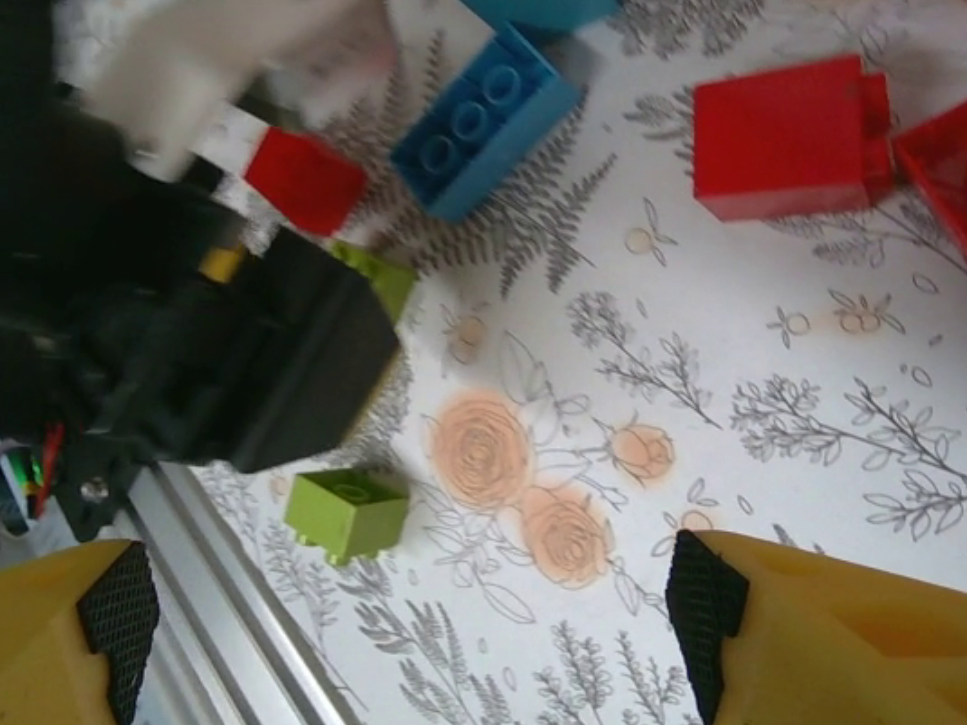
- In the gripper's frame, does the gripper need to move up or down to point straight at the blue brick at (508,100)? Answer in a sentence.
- For pointing at the blue brick at (508,100), the required vertical shift in the gripper frame is up.
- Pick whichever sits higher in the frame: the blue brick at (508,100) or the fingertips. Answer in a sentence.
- In the frame, the blue brick at (508,100) appears higher than the fingertips.
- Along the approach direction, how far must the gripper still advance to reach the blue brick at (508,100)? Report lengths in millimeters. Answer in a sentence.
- The approach-axis offset between the TCP and the blue brick at (508,100) is 171 millimeters.
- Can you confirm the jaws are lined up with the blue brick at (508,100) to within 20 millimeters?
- no
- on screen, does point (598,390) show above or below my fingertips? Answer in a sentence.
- Point (598,390) appears above the fingertips in the 2D image.
